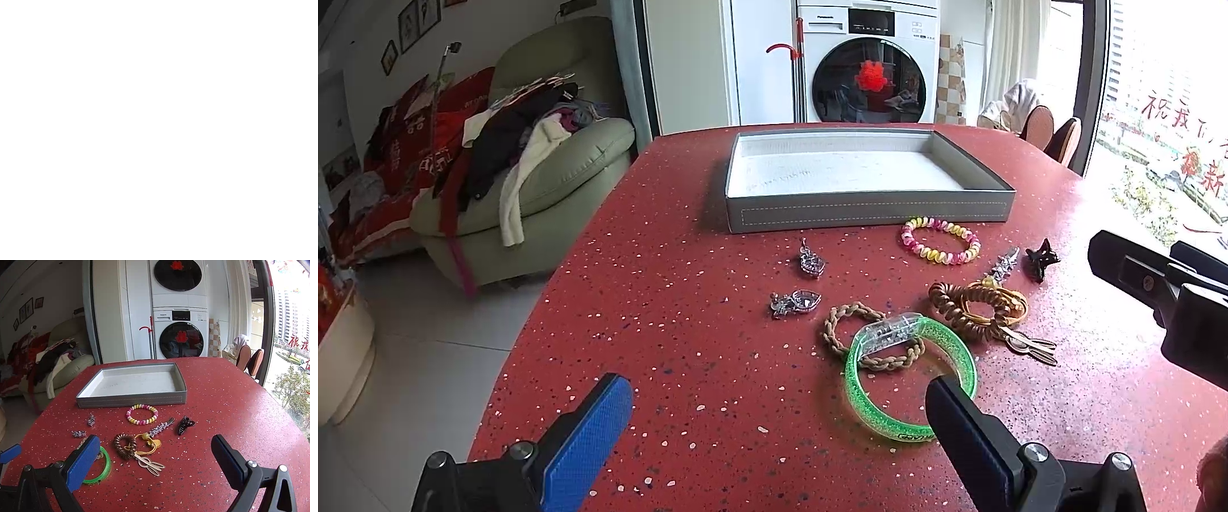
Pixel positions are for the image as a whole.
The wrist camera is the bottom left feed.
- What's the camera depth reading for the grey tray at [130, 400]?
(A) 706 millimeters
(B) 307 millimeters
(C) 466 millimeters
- B
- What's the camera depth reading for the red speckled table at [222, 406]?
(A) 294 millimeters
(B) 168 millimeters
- A
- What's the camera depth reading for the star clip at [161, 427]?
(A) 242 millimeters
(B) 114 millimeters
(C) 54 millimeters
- A
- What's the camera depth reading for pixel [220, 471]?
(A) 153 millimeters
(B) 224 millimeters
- A
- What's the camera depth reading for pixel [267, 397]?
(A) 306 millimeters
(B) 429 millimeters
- A
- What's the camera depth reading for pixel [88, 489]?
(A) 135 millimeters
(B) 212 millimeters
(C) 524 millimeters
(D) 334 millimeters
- A
